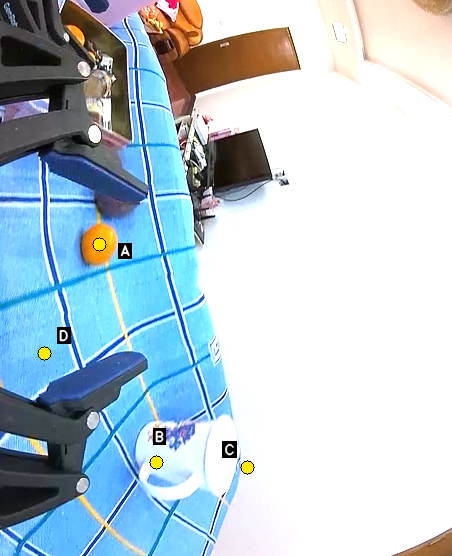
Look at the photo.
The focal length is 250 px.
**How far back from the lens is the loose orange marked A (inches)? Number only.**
8.2

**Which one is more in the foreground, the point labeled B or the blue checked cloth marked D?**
blue checked cloth marked D

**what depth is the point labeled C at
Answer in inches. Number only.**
35.4

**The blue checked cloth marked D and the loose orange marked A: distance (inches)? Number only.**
4.4

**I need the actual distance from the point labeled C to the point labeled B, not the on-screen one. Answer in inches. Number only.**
38.8

